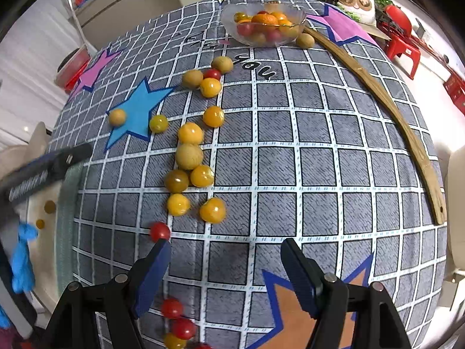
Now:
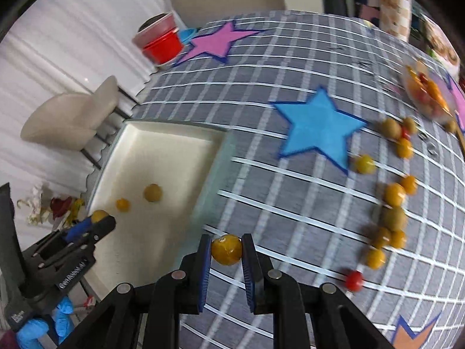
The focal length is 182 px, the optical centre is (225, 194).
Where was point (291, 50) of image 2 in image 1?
[134, 58]
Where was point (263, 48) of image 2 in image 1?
[117, 66]
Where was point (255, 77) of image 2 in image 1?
[103, 95]
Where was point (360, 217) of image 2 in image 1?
[159, 171]
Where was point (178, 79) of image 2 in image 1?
[66, 116]
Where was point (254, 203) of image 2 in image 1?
[92, 191]
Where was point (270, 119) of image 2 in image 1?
[103, 125]
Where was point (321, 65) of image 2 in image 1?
[152, 59]
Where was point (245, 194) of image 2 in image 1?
[88, 187]
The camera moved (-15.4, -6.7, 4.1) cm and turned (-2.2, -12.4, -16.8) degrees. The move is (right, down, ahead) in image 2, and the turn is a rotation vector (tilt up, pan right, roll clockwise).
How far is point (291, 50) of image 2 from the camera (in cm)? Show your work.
Match in image 1: (134, 58)
Lens distortion: too large to triangulate
Depth by eye: about 23.0 cm
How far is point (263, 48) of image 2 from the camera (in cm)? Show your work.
Match in image 1: (117, 66)
Lens distortion: too large to triangulate
Depth by eye: about 25.2 cm
